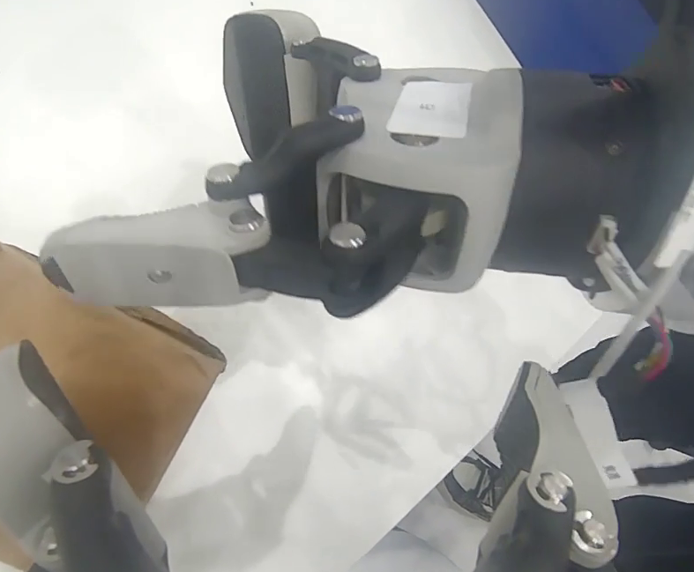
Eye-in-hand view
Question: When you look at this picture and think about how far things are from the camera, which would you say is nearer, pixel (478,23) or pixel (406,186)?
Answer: pixel (406,186)

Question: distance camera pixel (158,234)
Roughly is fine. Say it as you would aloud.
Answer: nine centimetres

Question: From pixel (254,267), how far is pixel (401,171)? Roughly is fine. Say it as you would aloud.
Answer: four centimetres

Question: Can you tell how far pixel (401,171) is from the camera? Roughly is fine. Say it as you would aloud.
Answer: ten centimetres

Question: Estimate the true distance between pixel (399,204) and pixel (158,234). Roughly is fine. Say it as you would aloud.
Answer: six centimetres

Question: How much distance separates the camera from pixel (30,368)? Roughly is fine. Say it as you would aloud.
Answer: nine centimetres

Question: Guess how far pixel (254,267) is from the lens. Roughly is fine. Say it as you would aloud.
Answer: ten centimetres

